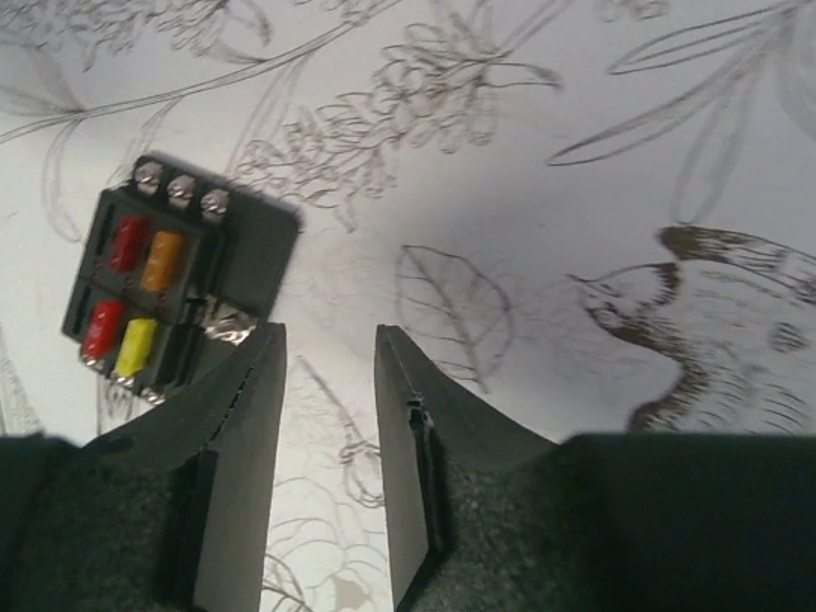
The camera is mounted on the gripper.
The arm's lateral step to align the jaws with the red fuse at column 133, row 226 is 0.062m to the left.
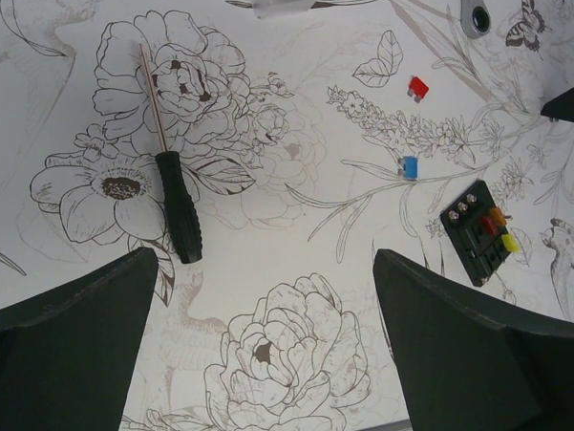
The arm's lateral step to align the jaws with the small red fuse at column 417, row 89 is 0.145m to the right.
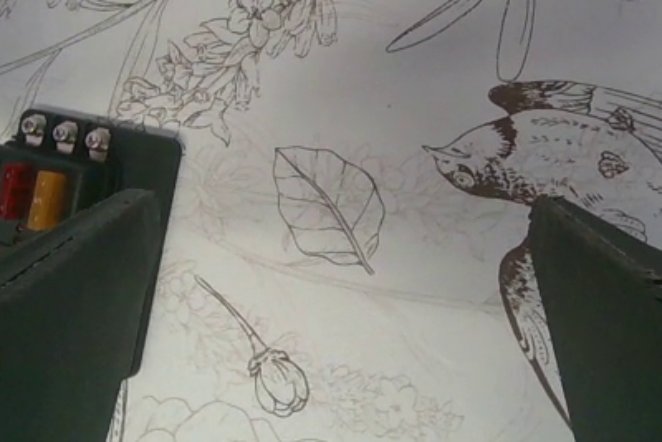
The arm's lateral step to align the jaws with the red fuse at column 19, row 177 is 0.107m to the left.
